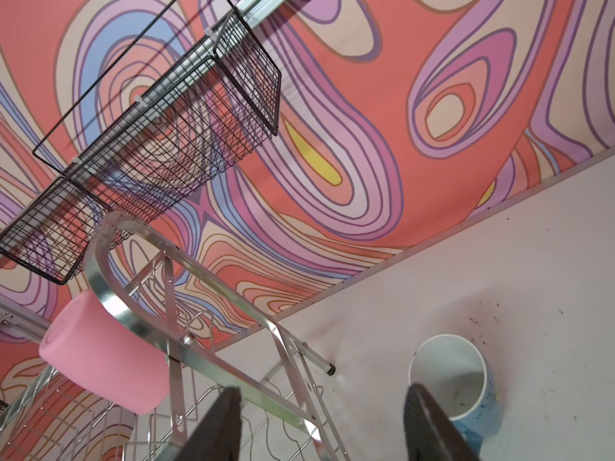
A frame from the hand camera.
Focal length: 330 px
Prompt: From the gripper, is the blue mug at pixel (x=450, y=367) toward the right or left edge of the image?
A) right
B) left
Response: A

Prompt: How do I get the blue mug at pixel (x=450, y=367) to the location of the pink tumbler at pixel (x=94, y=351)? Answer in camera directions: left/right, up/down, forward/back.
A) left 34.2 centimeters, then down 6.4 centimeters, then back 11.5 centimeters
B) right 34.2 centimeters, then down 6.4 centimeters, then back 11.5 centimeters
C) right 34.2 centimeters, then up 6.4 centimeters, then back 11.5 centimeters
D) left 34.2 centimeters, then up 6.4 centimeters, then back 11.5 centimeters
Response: D

